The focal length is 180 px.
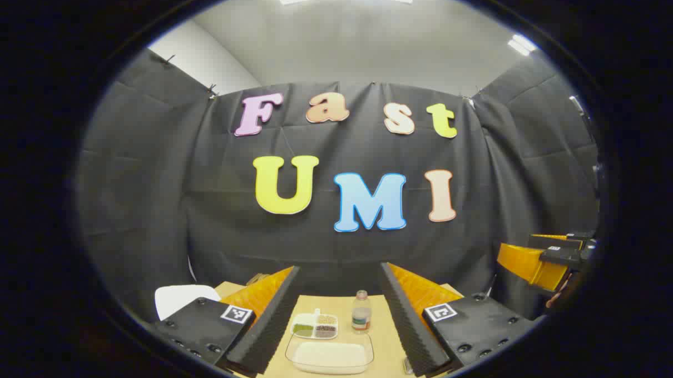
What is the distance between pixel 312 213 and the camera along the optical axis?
87.4 centimetres

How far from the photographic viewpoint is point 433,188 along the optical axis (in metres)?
0.825

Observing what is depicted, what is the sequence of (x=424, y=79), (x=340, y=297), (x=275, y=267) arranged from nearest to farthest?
(x=340, y=297) → (x=275, y=267) → (x=424, y=79)

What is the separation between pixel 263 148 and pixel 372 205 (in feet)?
2.289

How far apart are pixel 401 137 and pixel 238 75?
7.788 ft

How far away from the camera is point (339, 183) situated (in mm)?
890

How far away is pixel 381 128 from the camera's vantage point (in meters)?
0.910

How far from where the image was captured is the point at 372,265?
2.744 feet

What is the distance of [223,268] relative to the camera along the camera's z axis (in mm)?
801

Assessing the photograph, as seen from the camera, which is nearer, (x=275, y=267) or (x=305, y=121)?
(x=275, y=267)

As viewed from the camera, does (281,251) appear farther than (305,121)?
No

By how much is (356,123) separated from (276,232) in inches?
31.40

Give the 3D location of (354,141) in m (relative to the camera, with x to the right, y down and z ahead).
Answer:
(0.096, -0.289, 0.916)

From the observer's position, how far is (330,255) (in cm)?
84.5

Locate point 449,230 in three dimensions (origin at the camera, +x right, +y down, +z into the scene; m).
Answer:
(0.574, 0.237, 0.746)

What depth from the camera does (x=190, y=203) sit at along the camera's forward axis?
2.751ft

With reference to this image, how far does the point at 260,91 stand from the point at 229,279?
1402 millimetres

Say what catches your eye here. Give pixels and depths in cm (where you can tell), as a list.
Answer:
- wooden table (387, 343)
- small bottle (361, 313): 41.0 cm
- rice cooker (177, 300)
